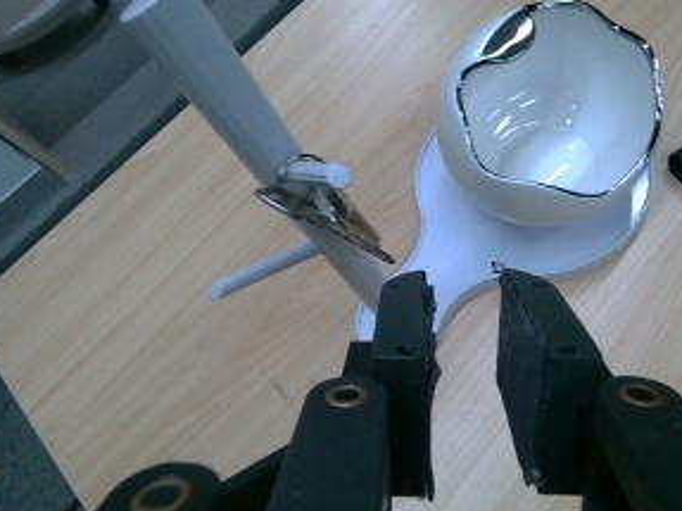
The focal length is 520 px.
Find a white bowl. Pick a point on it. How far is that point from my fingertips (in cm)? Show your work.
Where the fingertips would meet: pixel (455, 319), depth ≈ 11.4 cm
White bowl: pixel (552, 91), depth ≈ 36.3 cm
Forward = object depth - fingertip depth = 36.3 - 11.4 = 24.9 cm
Right of the fingertips ≈ 9.0 cm
Down from the fingertips ≈ -14.4 cm
Distance = √(forward² + right² + down²) = √(24.9² + 9.0² + (-14.4)²) = 30.1 cm
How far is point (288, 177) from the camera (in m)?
0.179
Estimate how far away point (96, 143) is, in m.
1.350
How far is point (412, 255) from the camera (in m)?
0.363
